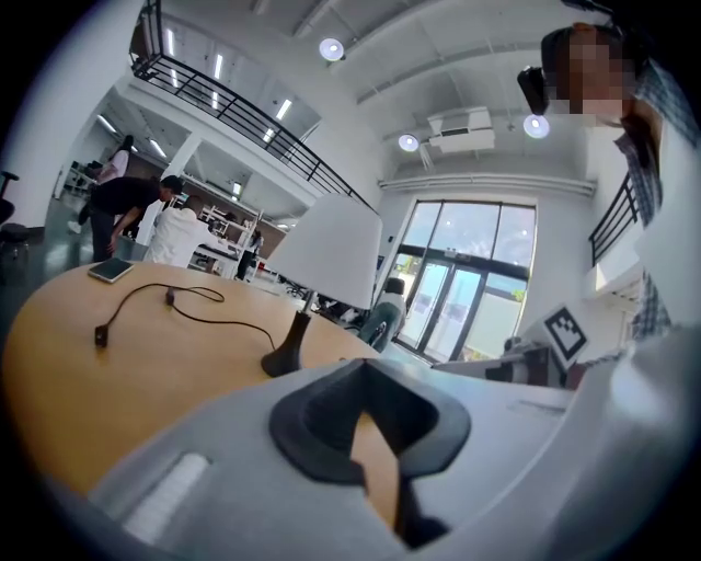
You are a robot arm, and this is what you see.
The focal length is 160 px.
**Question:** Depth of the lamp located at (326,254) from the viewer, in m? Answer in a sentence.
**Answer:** The lamp located at (326,254) lies at roughly 0.240 meters from the camera.

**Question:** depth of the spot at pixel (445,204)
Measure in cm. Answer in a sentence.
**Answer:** Relative to the camera, the spot at pixel (445,204) sits at a depth of 381.6 centimeters.

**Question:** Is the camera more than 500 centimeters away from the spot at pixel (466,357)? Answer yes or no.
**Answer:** no

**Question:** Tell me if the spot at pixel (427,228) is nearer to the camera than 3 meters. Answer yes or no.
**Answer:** no

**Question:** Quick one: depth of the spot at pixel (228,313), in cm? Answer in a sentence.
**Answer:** The camera is separated from the spot at pixel (228,313) by 38.8 centimeters.

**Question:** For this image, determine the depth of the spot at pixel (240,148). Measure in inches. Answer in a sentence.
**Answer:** In this image, the depth of the spot at pixel (240,148) is roughly 85.6 inches.

